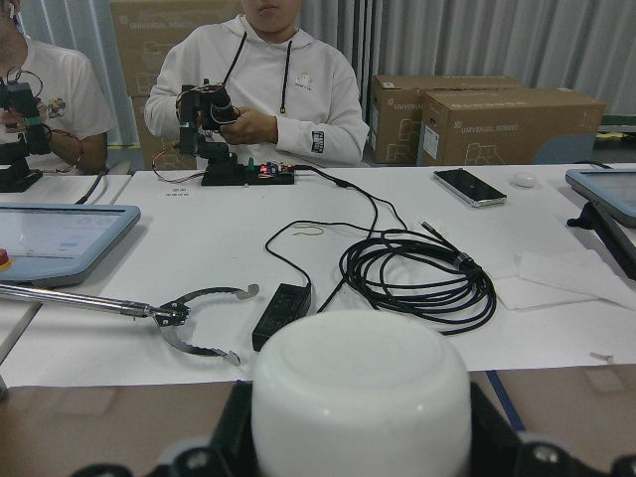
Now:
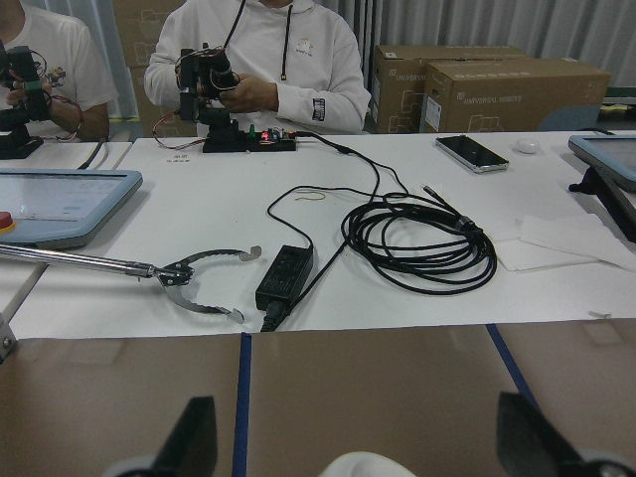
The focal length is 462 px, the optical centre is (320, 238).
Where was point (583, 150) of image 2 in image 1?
[580, 184]
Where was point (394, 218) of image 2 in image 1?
[392, 254]
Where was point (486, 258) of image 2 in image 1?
[485, 297]
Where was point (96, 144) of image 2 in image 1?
[96, 177]
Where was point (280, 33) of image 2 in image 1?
[280, 67]
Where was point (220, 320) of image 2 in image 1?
[216, 362]
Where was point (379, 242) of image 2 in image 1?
[377, 280]
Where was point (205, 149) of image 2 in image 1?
[204, 182]
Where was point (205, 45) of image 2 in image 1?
[206, 81]
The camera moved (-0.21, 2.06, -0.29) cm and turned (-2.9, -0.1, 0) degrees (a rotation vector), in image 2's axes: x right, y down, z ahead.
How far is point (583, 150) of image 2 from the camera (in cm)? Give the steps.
In image 1: (580, 184)
Lens distortion: small
Without the rotation = (580, 184) rotated by (2.9, 0.1, 0) degrees = (583, 160)
Shift in y = 160 - 150 = 10 px
Pixels from centre = 160 - 238 = -78 px
Depth = (focal length * move down - pixels from centre * move ahead) / shift = (462 * 2.06 - (-78) * (-0.29)) / 10 = (951.72 - 22.62) / 10 = 929.1 / 10 = 92.9 cm
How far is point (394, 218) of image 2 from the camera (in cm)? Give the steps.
In image 1: (392, 254)
Lens distortion: small
Without the rotation = (392, 254) rotated by (2.9, 0.1, 0) degrees = (393, 231)
Shift in y = 231 - 218 = 13 px
Pixels from centre = 231 - 238 = -7 px
Depth = (focal length * move down - pixels from centre * move ahead) / shift = (462 * 2.06 - (-7) * (-0.29)) / 13 = (951.72 - 2.03) / 13 = 949.69 / 13 = 73.1 cm
